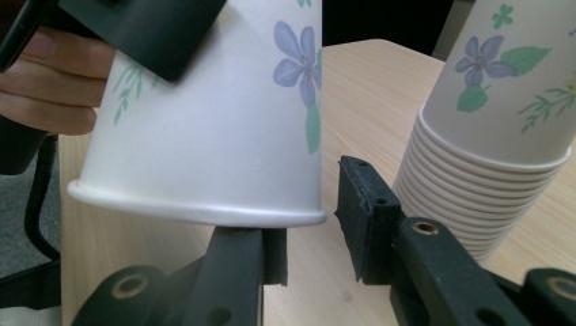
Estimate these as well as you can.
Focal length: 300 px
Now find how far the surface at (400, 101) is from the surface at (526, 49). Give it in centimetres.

~30.0cm.

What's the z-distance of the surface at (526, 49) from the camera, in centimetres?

~11.3cm.

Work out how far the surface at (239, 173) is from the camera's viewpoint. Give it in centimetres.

~6.8cm.

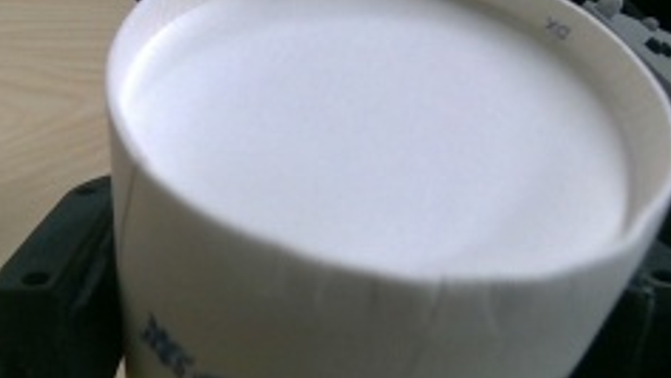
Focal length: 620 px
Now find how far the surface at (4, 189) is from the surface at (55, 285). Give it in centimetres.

~22.2cm.

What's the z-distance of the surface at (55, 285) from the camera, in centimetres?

~6.5cm.

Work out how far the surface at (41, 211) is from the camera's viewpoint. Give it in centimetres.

~26.3cm.

